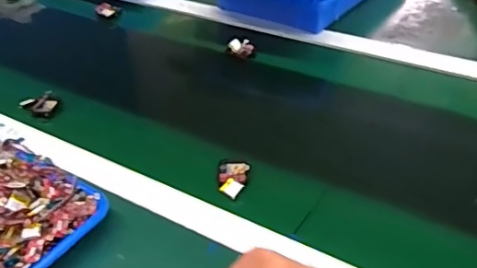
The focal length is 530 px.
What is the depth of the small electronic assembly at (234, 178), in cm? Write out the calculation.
Endpoints: (233, 162), (233, 200)
Real size ≈ 4.6 cm
Size in pixels = 200 - 162 = 38 px
Depth = focal length * real size / size in pixels = 530 * 4.6 / 38 = 64.2 cm
